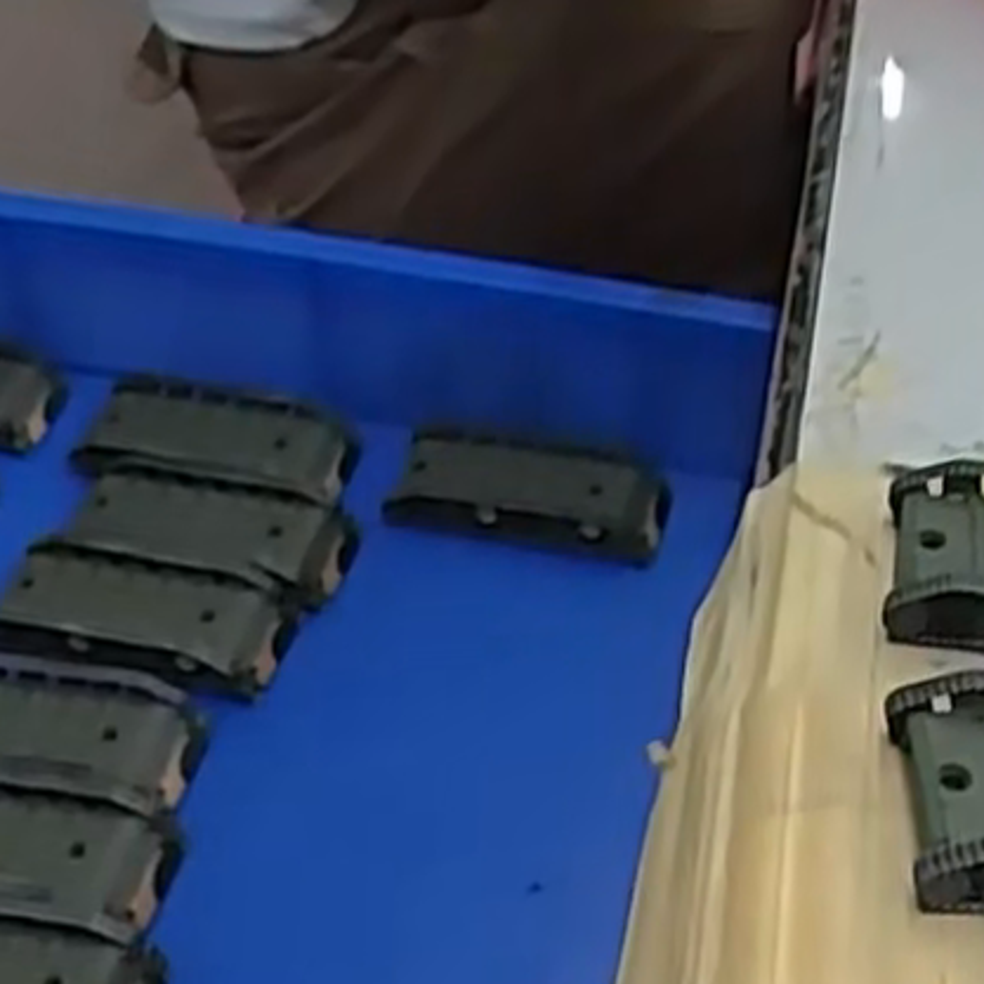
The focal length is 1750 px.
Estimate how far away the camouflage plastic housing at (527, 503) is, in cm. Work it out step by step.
Edges: (402, 469), (668, 514)
Actual size ≈ 9.7 cm
Size in the image = √((668 - 402)² + (514 - 469)²) = 270 px
Distance = focal length · actual size / size in the image = 1750 · 9.7 / 270 = 62.9 cm
